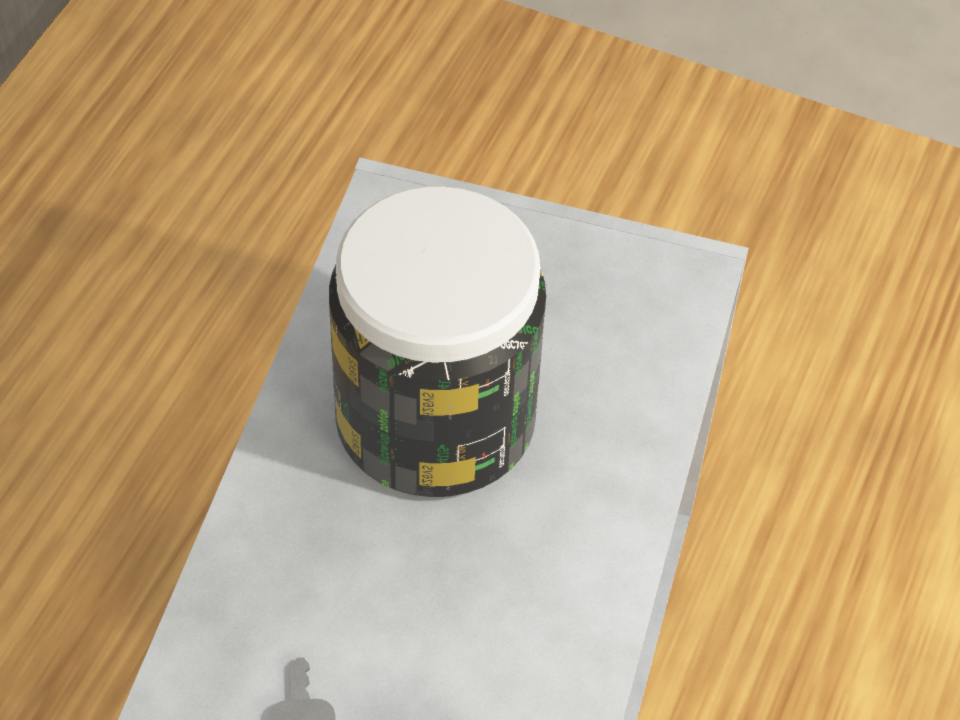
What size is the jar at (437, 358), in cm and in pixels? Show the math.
Real span: about 13.0 cm
Endpoints: (437, 187), (437, 496)
Span in the image = 496 - 187 = 309 px
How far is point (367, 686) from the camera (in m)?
0.781
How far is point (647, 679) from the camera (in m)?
1.044
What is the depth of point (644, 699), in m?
1.038
